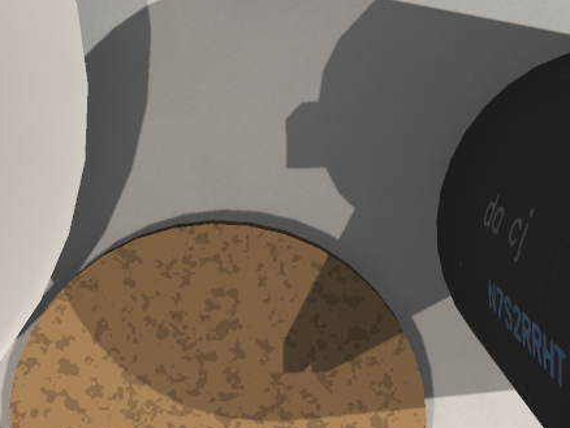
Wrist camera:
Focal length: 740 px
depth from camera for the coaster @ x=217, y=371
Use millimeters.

162 millimeters

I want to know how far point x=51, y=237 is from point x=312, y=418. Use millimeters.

68 millimeters

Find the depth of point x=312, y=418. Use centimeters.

16.4 centimeters

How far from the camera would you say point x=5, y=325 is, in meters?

0.145 meters

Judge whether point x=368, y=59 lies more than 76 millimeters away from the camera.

yes

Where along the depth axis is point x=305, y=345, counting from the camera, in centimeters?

16.1 centimeters

